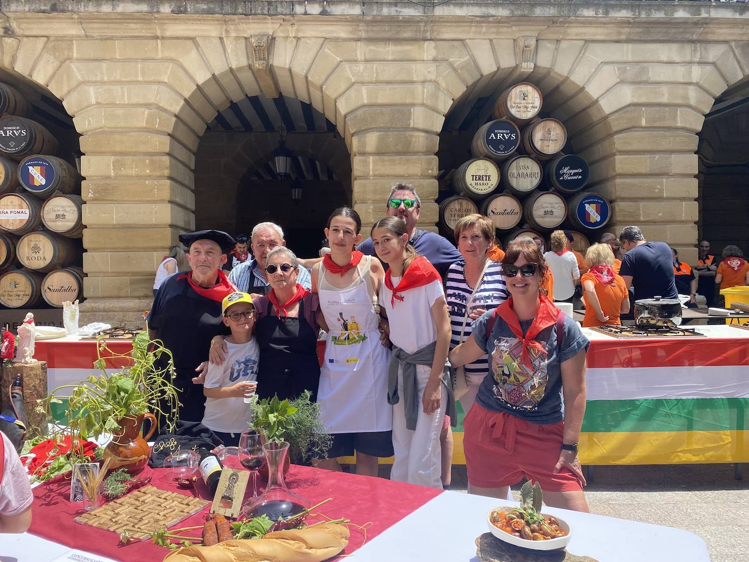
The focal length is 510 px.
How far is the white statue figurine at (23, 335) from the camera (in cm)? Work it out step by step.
Opposite edges: (27, 312), (28, 363)
True span ≈ 38.7 cm
Apparent span = √((28 − 27)² + (363 − 312)²) = 51 px
Depth = focal length × true span / apparent span = 510 × 38.7 / 51 = 387.0 cm
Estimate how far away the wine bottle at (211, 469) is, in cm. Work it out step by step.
Opposite edges: (199, 449), (216, 488)
True span ≈ 16.1 cm
Apparent span = √((216 − 199)² + (488 − 449)²) = 43 px
Depth = focal length × true span / apparent span = 510 × 16.1 / 43 = 191.0 cm
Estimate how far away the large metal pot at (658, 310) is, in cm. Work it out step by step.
Opposite edges: (635, 311), (681, 311)
True span ≈ 39.7 cm
Apparent span = 681 − 635 = 46 px
Depth = focal length × true span / apparent span = 510 × 39.7 / 46 = 440.2 cm
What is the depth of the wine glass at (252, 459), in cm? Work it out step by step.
Opposite edges: (247, 429), (257, 495)
True span ≈ 23.6 cm
Apparent span = √((257 − 247)² + (495 − 429)²) = 67 px
Depth = focal length × true span / apparent span = 510 × 23.6 / 67 = 179.6 cm
